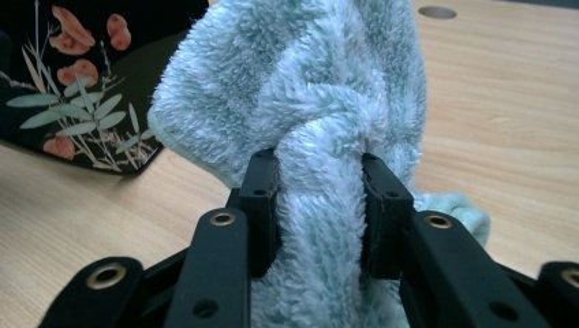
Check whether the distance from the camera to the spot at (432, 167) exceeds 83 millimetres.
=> Yes.
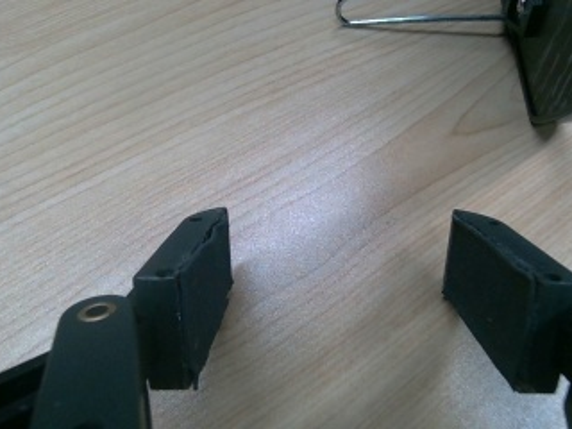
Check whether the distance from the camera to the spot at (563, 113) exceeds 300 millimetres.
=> No.
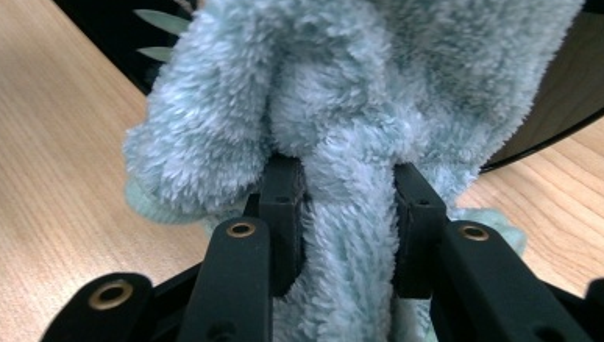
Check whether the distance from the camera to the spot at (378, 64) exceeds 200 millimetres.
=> No.
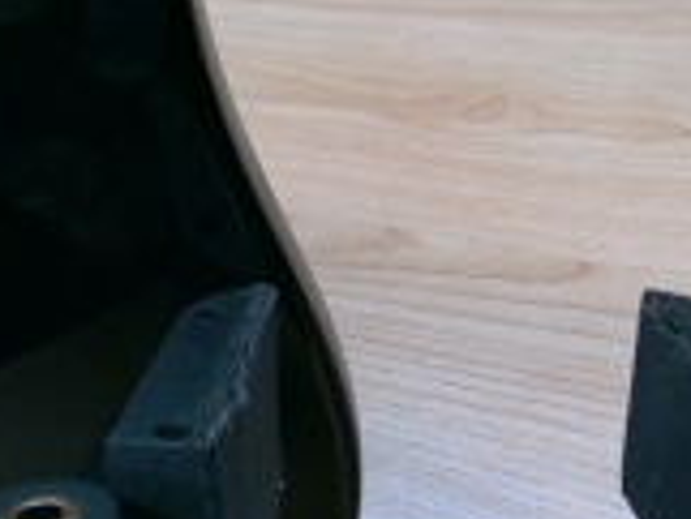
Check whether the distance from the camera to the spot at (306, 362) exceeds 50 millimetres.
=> Yes.
